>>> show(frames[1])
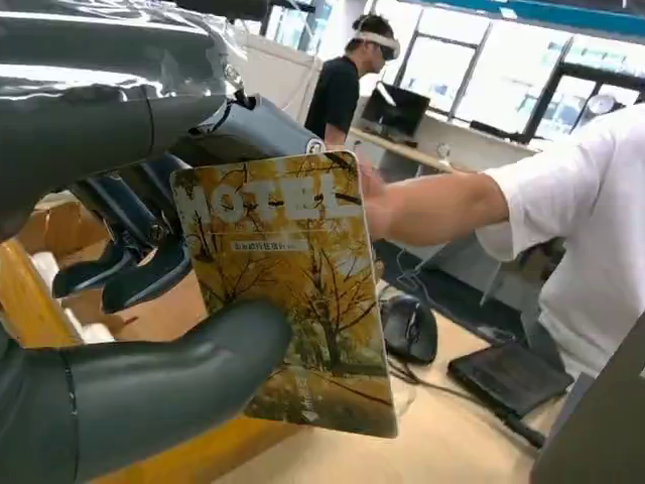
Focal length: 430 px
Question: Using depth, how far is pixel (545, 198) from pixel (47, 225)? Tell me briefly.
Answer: They're about 52.8 centimeters apart.

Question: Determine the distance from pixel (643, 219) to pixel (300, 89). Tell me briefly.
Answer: I get 44.8 centimeters.

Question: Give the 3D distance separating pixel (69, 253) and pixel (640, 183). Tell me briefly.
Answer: Roughly 60.6 centimeters.

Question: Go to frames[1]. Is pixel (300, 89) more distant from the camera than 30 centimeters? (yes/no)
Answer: yes

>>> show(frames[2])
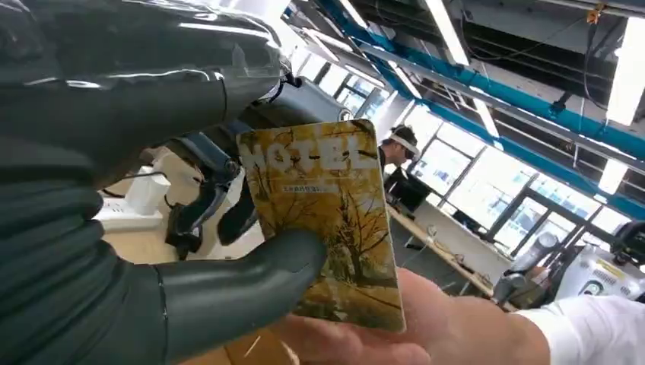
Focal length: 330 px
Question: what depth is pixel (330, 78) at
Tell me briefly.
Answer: It's about 456.1 centimeters away.

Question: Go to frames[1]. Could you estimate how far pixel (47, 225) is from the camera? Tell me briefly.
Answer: Roughly 31.3 centimeters from the viewpoint.

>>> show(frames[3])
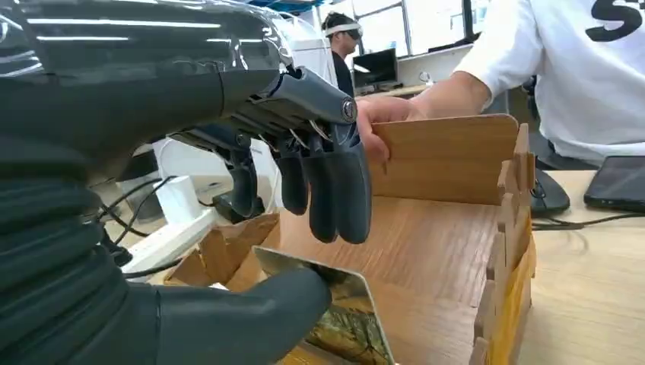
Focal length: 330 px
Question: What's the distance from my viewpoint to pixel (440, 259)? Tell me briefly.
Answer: About 21.1 centimeters from the camera.

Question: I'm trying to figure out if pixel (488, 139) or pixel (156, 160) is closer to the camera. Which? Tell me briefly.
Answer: Pixel (488, 139) is closest.

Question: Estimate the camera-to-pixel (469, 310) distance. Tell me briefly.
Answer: 18.1 centimeters.

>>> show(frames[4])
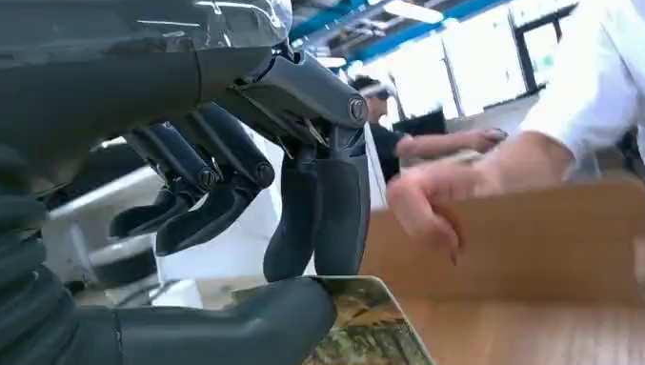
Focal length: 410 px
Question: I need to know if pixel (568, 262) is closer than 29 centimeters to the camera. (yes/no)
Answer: yes

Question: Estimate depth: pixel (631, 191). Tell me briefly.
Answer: Estimated at 17.5 centimeters.

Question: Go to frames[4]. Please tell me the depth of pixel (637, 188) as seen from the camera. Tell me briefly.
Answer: 17.4 centimeters.

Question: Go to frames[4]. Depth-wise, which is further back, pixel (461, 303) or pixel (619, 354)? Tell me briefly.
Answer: My answer is pixel (461, 303).

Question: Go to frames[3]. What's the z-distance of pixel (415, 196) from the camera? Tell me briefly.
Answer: The depth is 26.0 centimeters.

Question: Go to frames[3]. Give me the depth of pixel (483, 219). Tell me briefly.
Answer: Pixel (483, 219) sits about 22.2 centimeters away.

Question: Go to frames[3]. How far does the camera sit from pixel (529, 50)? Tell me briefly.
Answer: Close to 48.7 centimeters.

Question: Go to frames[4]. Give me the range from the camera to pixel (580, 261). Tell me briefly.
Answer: Close to 19.2 centimeters.

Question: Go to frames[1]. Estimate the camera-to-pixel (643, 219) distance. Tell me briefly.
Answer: Maybe 51.9 centimeters.

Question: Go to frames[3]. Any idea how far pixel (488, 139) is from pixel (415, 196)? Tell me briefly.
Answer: My estimate is 7.2 centimeters.

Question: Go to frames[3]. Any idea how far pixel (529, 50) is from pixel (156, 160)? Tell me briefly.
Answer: About 65.4 centimeters apart.

